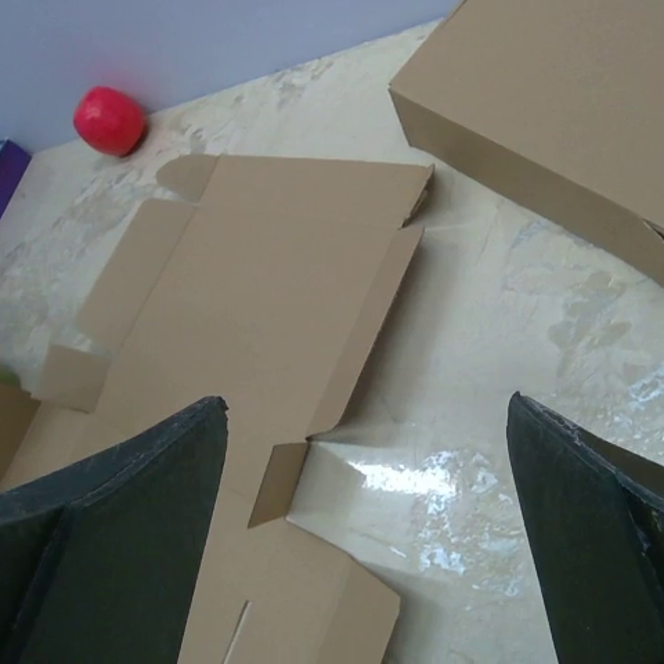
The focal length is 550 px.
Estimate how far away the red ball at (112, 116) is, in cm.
64.6
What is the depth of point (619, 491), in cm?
8.2
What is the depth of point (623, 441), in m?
0.313
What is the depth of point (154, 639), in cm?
9.9
